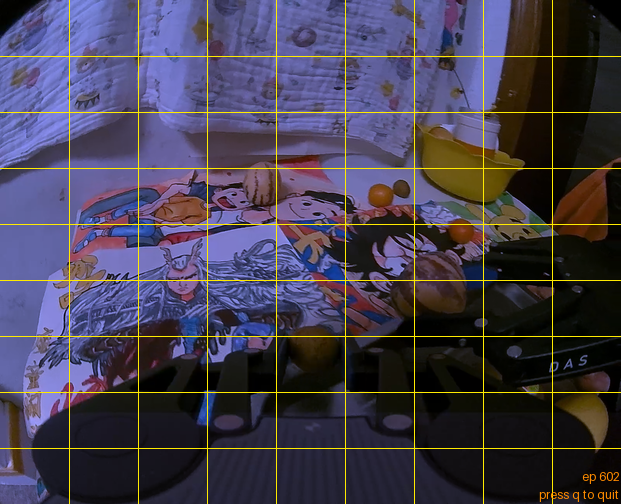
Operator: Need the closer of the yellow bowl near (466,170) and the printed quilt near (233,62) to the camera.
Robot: I'd say the printed quilt.
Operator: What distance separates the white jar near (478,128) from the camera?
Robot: It's roughly 15.3 in from the lens.
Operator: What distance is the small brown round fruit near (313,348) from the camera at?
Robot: About 5.6 in.
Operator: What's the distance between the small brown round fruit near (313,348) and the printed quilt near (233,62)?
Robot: Somewhere around 13.0 in.
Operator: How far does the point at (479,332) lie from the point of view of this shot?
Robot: 4.7 in, roughly.
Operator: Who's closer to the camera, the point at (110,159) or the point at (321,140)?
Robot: Going with the point at (110,159).
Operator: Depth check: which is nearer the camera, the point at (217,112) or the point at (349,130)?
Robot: The closer one is the point at (217,112).
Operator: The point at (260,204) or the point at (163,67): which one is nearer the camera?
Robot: The point at (163,67), it seems.
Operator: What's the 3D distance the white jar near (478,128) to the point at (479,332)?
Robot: ~17.0 in
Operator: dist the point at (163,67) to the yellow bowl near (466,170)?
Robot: About 18.2 in.
